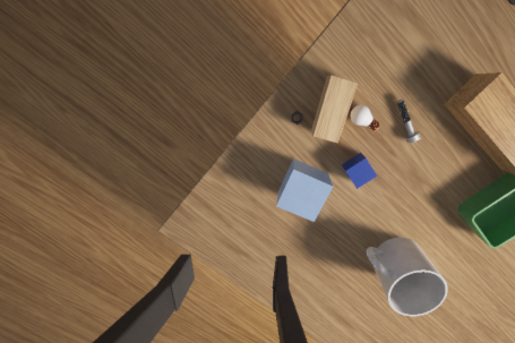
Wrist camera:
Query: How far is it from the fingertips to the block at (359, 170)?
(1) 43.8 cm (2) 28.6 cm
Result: 2
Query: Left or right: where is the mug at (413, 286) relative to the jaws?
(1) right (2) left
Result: 1
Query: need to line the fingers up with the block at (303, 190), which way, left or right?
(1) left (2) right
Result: 2
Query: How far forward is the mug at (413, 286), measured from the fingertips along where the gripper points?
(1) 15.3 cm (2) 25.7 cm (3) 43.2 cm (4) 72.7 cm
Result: 2
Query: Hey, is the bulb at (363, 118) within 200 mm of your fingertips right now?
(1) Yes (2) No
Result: 2
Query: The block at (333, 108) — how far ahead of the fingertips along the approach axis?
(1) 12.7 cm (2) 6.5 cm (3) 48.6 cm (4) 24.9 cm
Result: 4
